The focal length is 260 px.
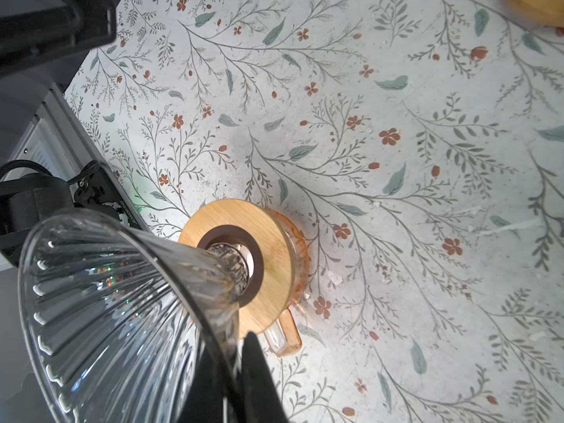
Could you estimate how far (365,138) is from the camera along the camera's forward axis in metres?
0.28

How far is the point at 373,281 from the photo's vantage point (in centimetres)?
27.2

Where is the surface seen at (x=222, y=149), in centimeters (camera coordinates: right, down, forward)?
(-7.6, -7.3, 32.0)

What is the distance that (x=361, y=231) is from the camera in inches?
10.90

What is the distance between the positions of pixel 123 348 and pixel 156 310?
0.067ft

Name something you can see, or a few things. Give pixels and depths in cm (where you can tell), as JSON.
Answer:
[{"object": "grey dripper", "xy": [114, 313], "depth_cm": 11.5}, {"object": "wooden ring", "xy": [274, 260]}]

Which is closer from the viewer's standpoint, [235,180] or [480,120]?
[480,120]

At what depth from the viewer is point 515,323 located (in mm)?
248

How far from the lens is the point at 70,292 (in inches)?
4.01

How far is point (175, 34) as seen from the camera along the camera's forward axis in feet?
1.14

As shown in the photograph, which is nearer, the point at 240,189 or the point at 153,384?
the point at 153,384

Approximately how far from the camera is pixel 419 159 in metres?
0.27

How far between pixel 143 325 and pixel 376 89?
0.915 feet

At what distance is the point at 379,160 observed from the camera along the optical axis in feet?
0.91

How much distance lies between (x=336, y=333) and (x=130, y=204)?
30.5 cm

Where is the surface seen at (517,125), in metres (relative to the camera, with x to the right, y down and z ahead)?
(0.188, -0.067, 0.252)

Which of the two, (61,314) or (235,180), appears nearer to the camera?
(61,314)

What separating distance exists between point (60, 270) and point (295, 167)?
9.28 inches
